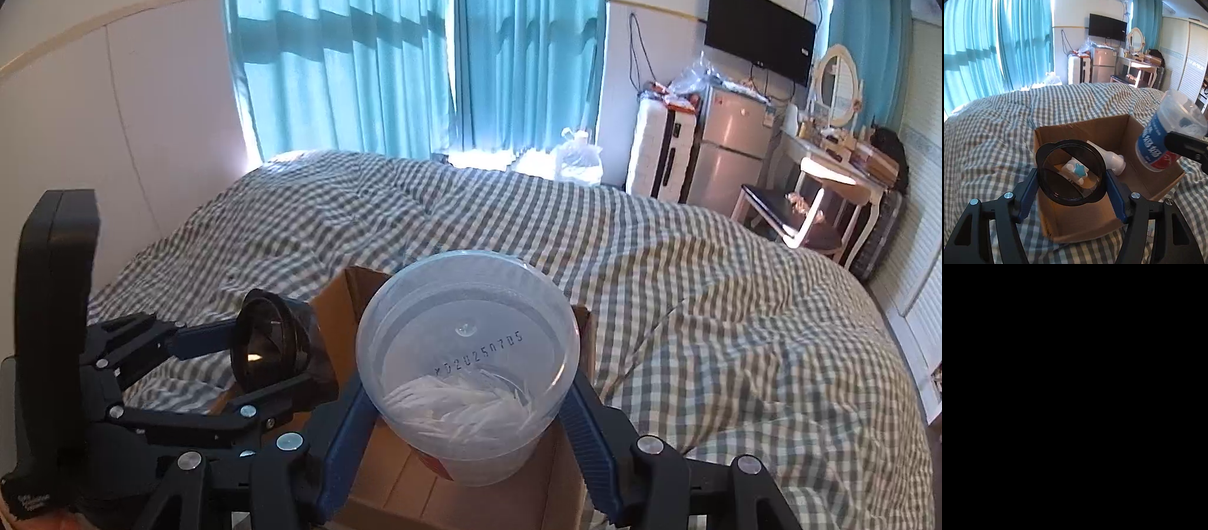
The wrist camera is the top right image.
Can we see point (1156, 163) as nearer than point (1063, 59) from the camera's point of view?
Yes

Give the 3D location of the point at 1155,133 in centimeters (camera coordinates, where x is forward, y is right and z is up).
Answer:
(11.1, 8.2, 0.0)

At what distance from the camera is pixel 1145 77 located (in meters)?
1.682

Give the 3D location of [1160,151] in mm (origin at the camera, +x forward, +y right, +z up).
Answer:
(110, 90, -20)

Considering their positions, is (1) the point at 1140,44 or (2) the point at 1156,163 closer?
(2) the point at 1156,163

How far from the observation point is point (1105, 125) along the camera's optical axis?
27.0 cm

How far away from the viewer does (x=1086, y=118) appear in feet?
1.348

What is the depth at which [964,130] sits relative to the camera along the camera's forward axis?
28.2cm

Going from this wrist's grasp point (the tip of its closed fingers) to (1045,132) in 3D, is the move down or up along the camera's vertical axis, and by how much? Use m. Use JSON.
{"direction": "up", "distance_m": 0.041}

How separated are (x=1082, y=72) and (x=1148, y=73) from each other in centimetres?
107.0

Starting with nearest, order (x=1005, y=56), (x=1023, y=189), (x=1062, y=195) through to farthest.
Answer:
1. (x=1023, y=189)
2. (x=1062, y=195)
3. (x=1005, y=56)

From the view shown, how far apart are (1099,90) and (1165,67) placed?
2.628 metres

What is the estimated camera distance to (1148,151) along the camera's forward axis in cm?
12.4

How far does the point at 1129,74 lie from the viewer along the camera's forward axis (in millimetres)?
1744

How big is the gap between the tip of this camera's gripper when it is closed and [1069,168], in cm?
10.6

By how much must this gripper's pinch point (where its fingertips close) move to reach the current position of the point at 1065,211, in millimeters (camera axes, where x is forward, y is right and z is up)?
(73, -15, -106)

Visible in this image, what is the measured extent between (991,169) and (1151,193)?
1.155 feet

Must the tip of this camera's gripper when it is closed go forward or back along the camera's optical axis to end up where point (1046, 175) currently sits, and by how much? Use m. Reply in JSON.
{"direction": "back", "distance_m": 0.022}

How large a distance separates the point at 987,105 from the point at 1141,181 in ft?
2.094

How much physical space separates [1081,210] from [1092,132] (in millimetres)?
162

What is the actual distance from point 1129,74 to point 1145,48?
3.756 feet

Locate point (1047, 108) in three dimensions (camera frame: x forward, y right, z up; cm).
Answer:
(43.7, -10.4, 8.7)

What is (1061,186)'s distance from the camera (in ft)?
0.347

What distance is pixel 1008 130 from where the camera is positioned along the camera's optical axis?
12.82 inches

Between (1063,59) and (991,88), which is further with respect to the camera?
(1063,59)

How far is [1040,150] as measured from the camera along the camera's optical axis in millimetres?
111

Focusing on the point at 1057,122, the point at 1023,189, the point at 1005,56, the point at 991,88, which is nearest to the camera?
the point at 1023,189
